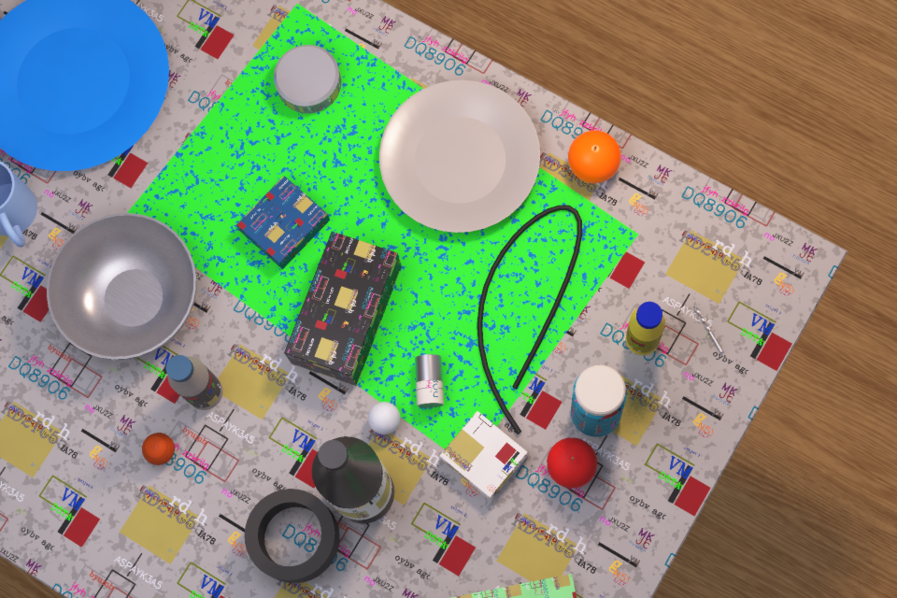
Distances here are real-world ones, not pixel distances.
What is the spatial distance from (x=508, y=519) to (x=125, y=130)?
0.71 meters

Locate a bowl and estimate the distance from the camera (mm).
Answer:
(121, 286), 2002 mm

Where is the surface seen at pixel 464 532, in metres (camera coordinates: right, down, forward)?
(0.020, 0.282, 1.904)

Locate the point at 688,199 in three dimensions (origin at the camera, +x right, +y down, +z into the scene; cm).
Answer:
(30.4, -12.6, 199.4)

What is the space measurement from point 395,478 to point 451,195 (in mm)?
368

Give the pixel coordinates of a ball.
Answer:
(384, 418)

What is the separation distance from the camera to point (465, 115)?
203.3 cm

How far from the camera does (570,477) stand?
1.86m

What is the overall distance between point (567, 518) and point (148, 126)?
2.422 ft

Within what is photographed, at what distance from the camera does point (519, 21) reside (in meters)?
2.86

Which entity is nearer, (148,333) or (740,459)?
(148,333)

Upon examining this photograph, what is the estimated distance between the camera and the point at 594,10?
2861 mm

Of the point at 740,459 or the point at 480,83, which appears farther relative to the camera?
the point at 740,459

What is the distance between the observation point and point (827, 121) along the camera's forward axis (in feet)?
9.13

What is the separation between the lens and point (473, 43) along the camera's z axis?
2.86 m

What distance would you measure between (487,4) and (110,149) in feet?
3.40

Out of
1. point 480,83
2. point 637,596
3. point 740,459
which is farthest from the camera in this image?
point 740,459

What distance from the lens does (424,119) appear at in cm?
203.1

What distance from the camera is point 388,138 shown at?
201.5 centimetres
